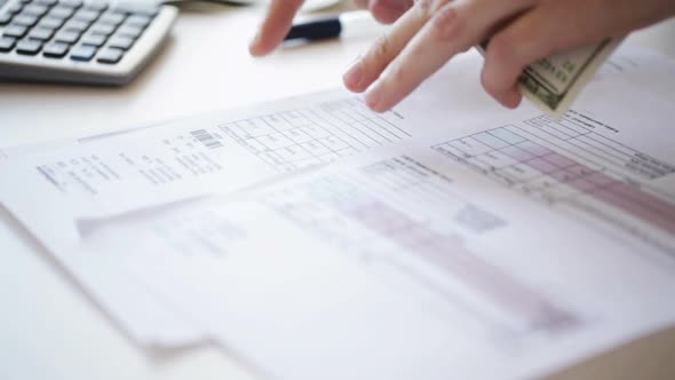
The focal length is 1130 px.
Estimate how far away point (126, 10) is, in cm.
82.9
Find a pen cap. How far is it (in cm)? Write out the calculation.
Pixel: (316, 30)
Edge pixels: (286, 34), (341, 26)
Size in pixels = sqrt((341 - 286)**2 + (34 - 26)**2) = 56 px
Physical size ~ 4.2 cm
Distance from the camera = focal length * physical size / size in pixels = 1130 * 4.2 / 56 = 84.8 cm
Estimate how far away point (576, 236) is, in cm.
59.5
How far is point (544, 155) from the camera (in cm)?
66.8
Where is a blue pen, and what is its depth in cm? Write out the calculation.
Pixel: (333, 26)
Edge pixels: (286, 34), (374, 20)
Size in pixels = sqrt((374 - 286)**2 + (34 - 20)**2) = 89 px
Physical size ~ 6.8 cm
Distance from the camera = focal length * physical size / size in pixels = 1130 * 6.8 / 89 = 86.3 cm
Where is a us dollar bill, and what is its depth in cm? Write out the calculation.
Pixel: (563, 76)
Edge pixels: (523, 95), (621, 40)
Size in pixels = sqrt((621 - 523)**2 + (95 - 40)**2) = 112 px
Physical size ~ 6.5 cm
Distance from the camera = focal length * physical size / size in pixels = 1130 * 6.5 / 112 = 65.6 cm
